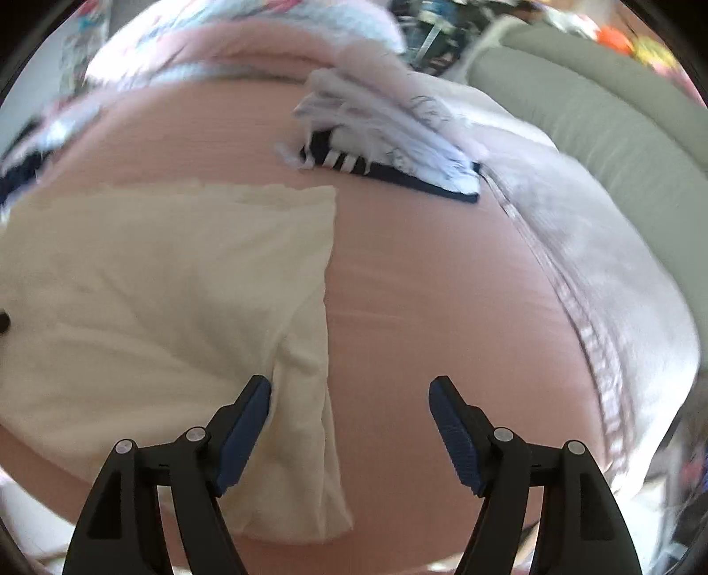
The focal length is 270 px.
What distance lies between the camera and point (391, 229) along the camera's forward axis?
0.679ft

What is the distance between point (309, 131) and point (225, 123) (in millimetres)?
122

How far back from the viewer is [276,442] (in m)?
0.115

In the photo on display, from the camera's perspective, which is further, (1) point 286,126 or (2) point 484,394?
(1) point 286,126

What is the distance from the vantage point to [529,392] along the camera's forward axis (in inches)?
5.95

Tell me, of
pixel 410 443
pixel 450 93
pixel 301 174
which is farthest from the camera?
pixel 450 93

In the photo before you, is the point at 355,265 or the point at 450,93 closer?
the point at 355,265

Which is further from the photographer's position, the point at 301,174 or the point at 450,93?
the point at 450,93

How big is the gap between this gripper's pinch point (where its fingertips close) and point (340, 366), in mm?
13

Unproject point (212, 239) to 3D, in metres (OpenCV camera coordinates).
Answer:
(-0.096, -0.046, 0.164)

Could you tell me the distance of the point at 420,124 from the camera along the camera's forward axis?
0.264 metres

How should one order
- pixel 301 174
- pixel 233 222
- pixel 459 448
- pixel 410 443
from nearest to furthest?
pixel 459 448, pixel 410 443, pixel 233 222, pixel 301 174

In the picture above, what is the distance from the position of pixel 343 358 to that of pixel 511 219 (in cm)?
26.7

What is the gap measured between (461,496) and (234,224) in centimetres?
22.3

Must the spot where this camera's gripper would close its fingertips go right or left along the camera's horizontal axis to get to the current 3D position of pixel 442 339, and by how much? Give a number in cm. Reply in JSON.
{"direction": "right", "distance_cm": 5.3}

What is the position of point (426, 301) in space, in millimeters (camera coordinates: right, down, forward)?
(47, -4, 173)

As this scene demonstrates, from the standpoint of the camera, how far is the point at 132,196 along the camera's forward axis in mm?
174

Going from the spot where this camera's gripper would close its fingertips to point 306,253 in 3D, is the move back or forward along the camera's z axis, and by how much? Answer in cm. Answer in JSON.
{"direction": "forward", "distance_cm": 4.1}

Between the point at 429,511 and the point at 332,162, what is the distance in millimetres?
295

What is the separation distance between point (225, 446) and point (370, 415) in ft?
0.253

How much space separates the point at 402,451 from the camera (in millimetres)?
121

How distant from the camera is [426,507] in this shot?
106mm

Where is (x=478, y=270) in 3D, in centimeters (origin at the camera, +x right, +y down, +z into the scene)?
(10.1, -2.9, 20.2)

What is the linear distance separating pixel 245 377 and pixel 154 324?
0.066m

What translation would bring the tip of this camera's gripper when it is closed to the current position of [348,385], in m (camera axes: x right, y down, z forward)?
(-0.003, 0.003, 0.004)

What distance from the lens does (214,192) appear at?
193mm

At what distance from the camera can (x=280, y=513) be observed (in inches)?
3.83
